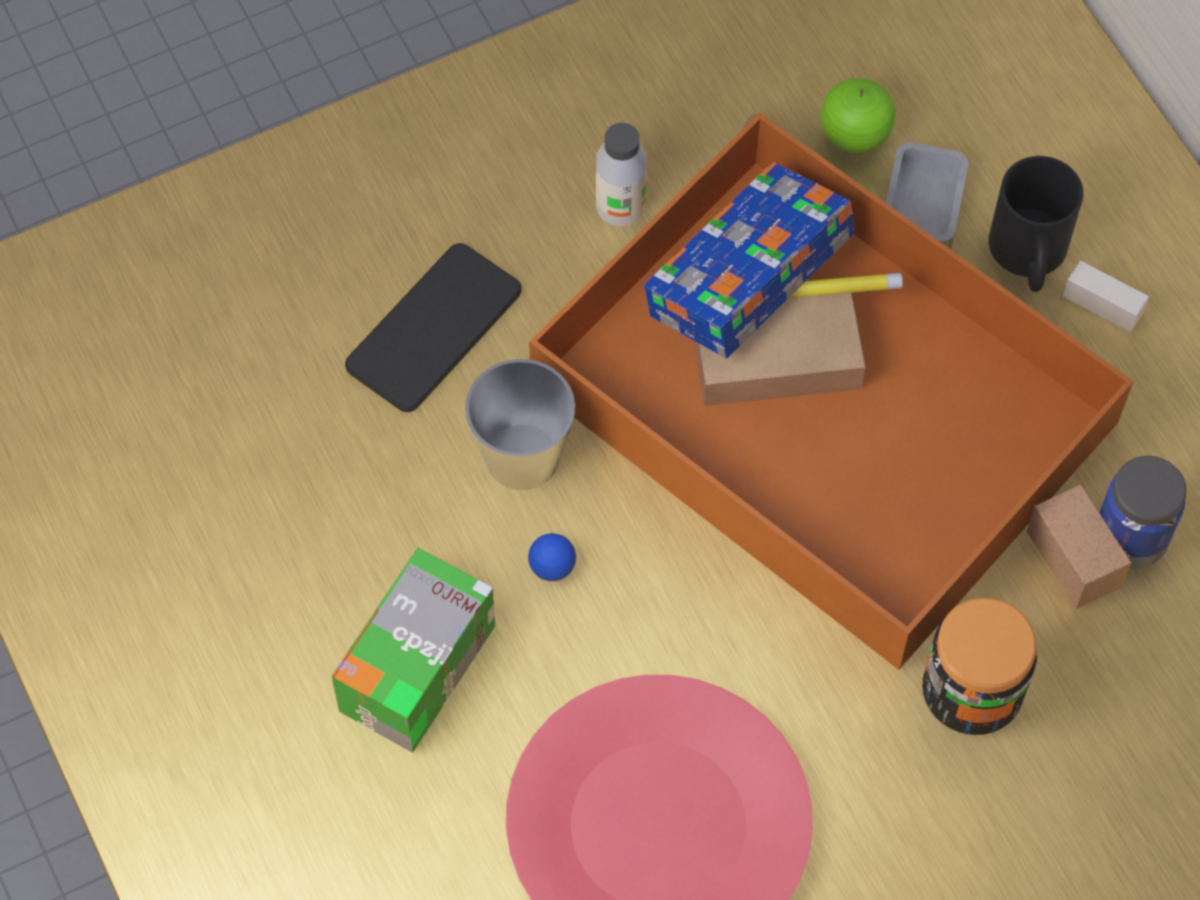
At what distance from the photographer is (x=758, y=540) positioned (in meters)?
2.331

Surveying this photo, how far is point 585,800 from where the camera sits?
2.265 meters

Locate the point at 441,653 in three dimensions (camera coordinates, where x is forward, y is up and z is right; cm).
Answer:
(224.0, -16.0, -12.4)

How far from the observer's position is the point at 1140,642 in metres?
2.332

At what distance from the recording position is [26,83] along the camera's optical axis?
3.670 meters

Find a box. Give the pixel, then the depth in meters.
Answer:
[414,649], 2.242 meters

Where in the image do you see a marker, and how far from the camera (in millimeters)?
[849,285], 2414 millimeters

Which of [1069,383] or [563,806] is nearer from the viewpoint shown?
[563,806]

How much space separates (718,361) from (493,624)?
0.965 ft

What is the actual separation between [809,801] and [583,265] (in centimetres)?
53.1

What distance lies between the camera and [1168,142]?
254.8cm

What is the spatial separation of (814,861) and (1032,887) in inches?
6.75

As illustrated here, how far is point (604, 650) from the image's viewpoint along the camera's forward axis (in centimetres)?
232.7

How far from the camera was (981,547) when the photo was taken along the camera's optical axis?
7.504 ft

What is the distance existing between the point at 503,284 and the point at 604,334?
0.325 ft

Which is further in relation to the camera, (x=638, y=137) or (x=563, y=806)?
(x=638, y=137)

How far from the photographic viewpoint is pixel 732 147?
96.78 inches

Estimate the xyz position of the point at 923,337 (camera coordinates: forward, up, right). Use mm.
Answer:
(2455, 97, 278)

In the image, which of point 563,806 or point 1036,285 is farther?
point 1036,285
